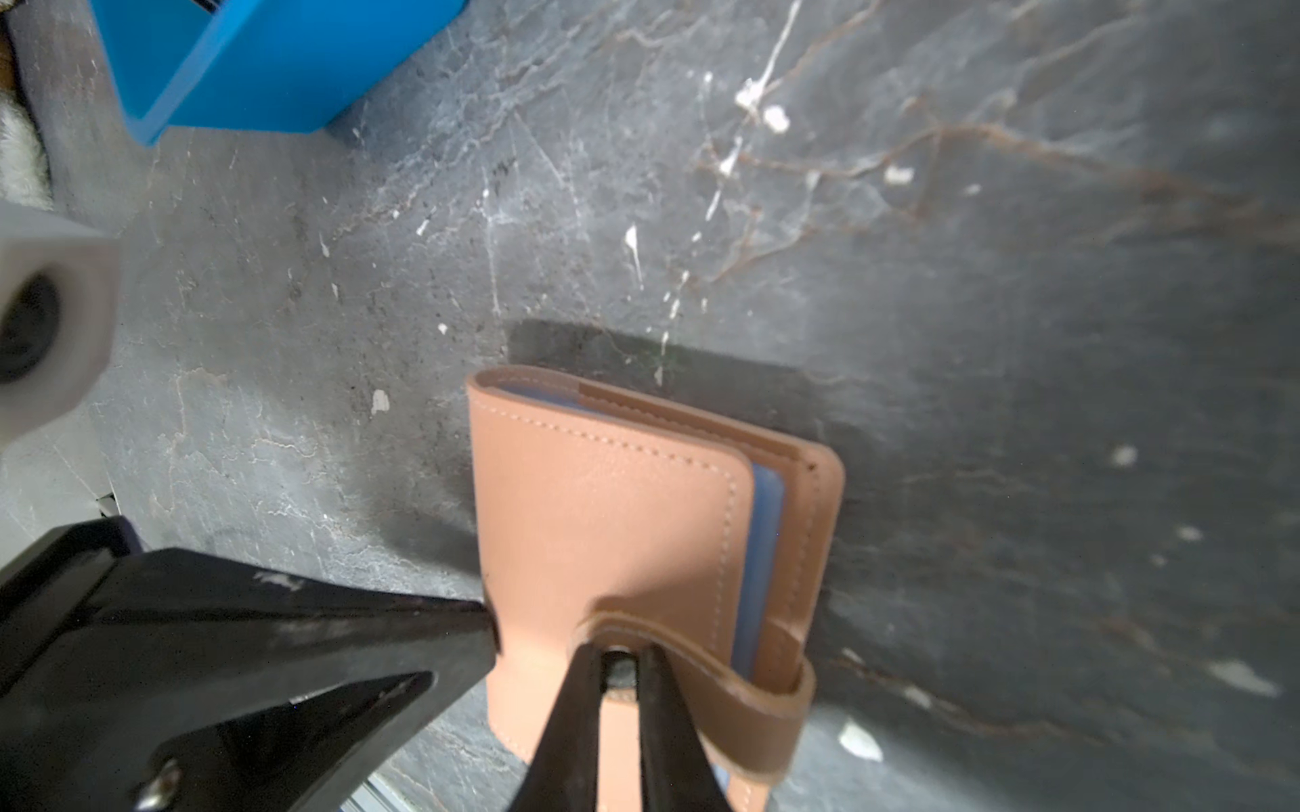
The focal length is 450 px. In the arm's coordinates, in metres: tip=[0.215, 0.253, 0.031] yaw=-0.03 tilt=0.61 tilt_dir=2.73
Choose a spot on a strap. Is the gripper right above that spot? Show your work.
Strap: at (767, 709)
Going straight down, the gripper lands at: (617, 667)
Offset right in the image ≈ 0.029 m
Offset up in the image ≈ 0.003 m
Image right, in the arm's axes = (cos(yaw), sin(yaw)) = (cos(-0.03), sin(-0.03)) = (1.000, -0.030)
Image up, in the arm's axes = (-sin(yaw), cos(yaw)) = (0.030, 1.000)
Move = offset right * image right + offset up * image up = 0.029 * (1.000, -0.030) + 0.003 * (0.030, 1.000) = (0.029, 0.002) m
New position = tip + move = (0.215, 0.253) + (0.029, 0.002) = (0.244, 0.255) m
Distance to move = sqrt(0.029^2 + 0.002^2) = 0.029 m
Lined up (within 0.02 m)? 0.029 >= 0.02, so no
